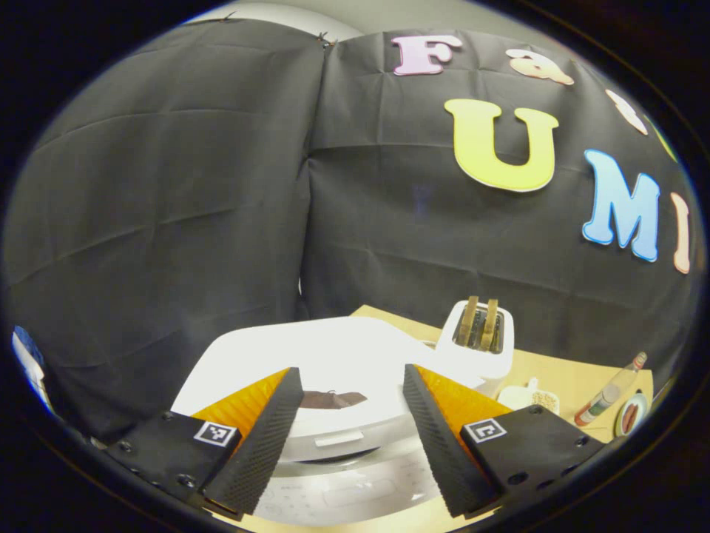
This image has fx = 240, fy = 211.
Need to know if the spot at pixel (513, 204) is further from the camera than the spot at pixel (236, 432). Yes.
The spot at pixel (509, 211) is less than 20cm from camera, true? No.
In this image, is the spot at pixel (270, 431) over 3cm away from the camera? Yes.
